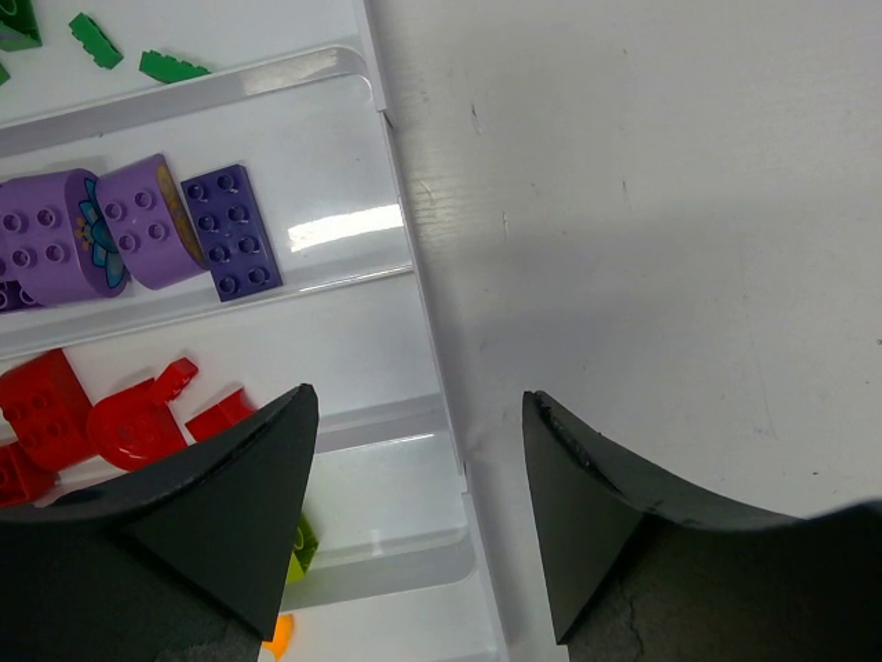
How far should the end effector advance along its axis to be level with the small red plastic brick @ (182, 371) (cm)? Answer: Projected onto the approach axis, the distance from the fingertips to the small red plastic brick @ (182, 371) comes to 8.1 cm.
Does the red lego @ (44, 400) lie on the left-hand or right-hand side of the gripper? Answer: From the hand's current position, the red lego @ (44, 400) is to the left.
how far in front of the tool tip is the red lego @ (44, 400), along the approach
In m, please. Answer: The fingertips would draw even with the red lego @ (44, 400) after a forward move of 0.065 m.
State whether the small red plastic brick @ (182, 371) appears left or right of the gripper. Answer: Relative to my fingers, the small red plastic brick @ (182, 371) is on my left.
